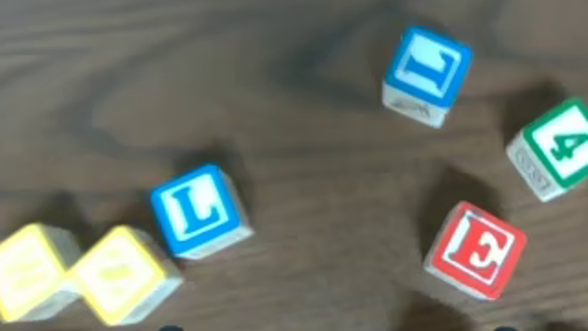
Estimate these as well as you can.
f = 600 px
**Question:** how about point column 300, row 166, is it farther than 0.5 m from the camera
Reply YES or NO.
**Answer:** NO.

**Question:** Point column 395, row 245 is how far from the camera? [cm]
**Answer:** I'd say 27 cm.

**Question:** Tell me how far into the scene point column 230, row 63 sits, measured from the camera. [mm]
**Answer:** 296 mm or so.

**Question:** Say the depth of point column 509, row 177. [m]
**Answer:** Point column 509, row 177 sits about 0.27 m away.

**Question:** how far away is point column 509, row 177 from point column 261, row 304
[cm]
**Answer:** I'd say 13 cm.

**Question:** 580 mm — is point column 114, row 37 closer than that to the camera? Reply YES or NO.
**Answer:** YES.

